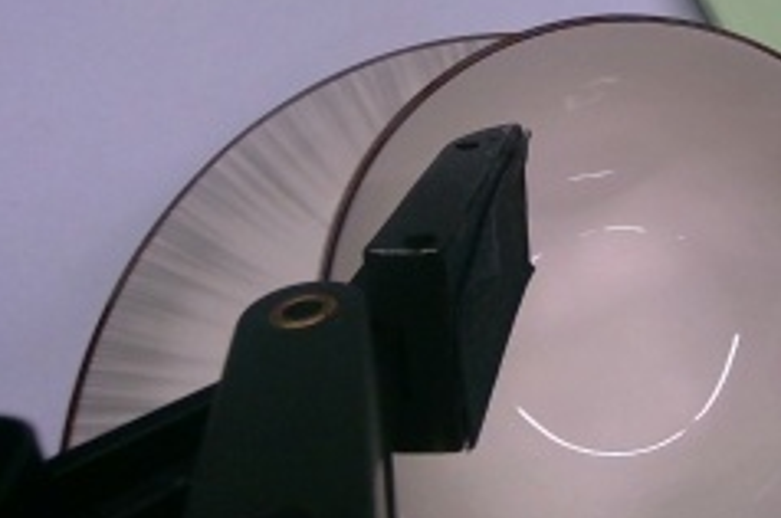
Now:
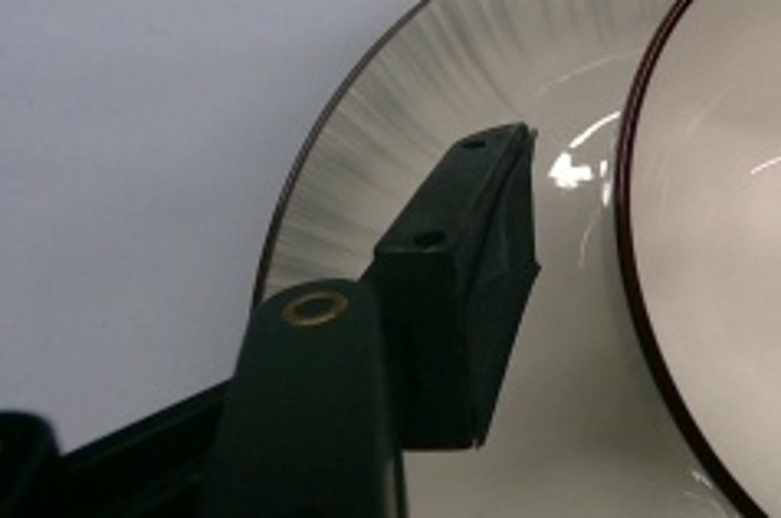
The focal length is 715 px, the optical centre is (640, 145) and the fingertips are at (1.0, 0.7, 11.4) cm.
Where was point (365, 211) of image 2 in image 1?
[184, 341]
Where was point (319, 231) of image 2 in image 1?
[133, 368]
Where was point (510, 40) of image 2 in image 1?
[319, 170]
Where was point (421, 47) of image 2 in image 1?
[227, 190]
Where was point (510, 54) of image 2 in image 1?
[322, 181]
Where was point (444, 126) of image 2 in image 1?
[262, 252]
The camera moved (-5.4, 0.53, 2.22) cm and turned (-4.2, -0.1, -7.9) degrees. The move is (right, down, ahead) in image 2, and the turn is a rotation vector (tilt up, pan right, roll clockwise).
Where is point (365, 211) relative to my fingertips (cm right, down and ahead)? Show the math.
Match in image 1: (184, 341)
Lens distortion: small
Without the rotation = (184, 341) rotated by (4.2, 0.1, 7.9) degrees = (173, 223)
Shift in x = 173 - 365 = -192 px
Pixels from centre = 173 - 640 = -467 px
Depth = (focal length * move right - pixels from centre * move ahead) / shift = (715 * (-5.4) - (-467) * 2.22) / (-192) = (-3861 - (-1036.74)) / (-192) = -2824.26 / (-192) = 14.7 cm
Right of the camera = (x - centre x) * depth / focal length = (365 - 640) * 14.7 / 715 = -5.7 cm
Down from the camera = (y - centre y) * depth / focal length = (211 - 145) * 14.7 / 715 = 1.4 cm
From the fingertips = (right, down, depth) - fingertips = (-5.7, 1.4, 14.7) - (1.0, 0.7, 11.4) = (-6.7, 0.7, 3.3) cm
Is that point where the fingertips would close? no
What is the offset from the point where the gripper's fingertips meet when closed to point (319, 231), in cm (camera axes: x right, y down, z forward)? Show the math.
Match in image 1: (133, 368)
Lens distortion: small
Without the rotation = (133, 368) rotated by (4.2, 0.1, 7.9) degrees = (121, 242)
Shift in x = 121 - 319 = -198 px
Pixels from centre = 121 - 640 = -519 px
Depth = (focal length * move right - pixels from centre * move ahead) / shift = (715 * (-5.4) - (-519) * 2.22) / (-198) = (-3861 - (-1152.18)) / (-198) = -2708.82 / (-198) = 13.7 cm
Right of the camera = (x - centre x) * depth / focal length = (319 - 640) * 13.7 / 715 = -6.2 cm
Down from the camera = (y - centre y) * depth / focal length = (231 - 145) * 13.7 / 715 = 1.6 cm
From the fingertips = (right, down, depth) - fingertips = (-6.2, 1.6, 13.7) - (1.0, 0.7, 11.4) = (-7.2, 0.9, 2.3) cm
Is that point where the fingertips would close? no
